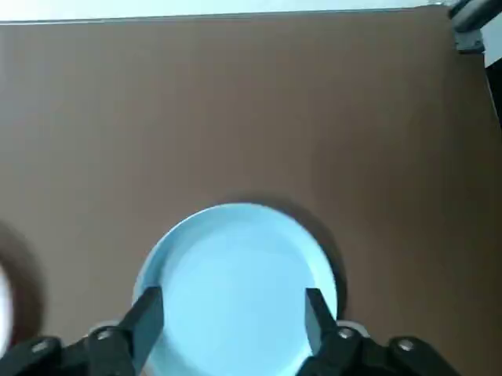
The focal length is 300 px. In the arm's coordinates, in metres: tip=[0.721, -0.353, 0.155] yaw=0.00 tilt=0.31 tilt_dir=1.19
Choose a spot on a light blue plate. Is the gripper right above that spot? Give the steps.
Light blue plate: at (243, 282)
Spot straight below the gripper: (226, 270)
Offset right in the picture ~ 0.017 m
Offset up in the picture ~ -0.011 m
Picture right, in the arm's axes = (cos(yaw), sin(yaw)) = (cos(0.00), sin(0.00)) = (1.000, 0.000)
Picture up, in the arm's axes = (-sin(yaw), cos(yaw)) = (0.000, 1.000)
Move = offset right * picture right + offset up * picture up = 0.017 * (1.000, 0.000) + (-0.011) * (0.000, 1.000) = (0.017, -0.011) m
Target = tip + move = (0.721, -0.353) + (0.017, -0.011) = (0.738, -0.364) m
Length of the move = sqrt(0.017**2 + (-0.011)**2) = 0.02025 m
Lined up (within 0.02 m)? 0.02025 >= 0.02, so no
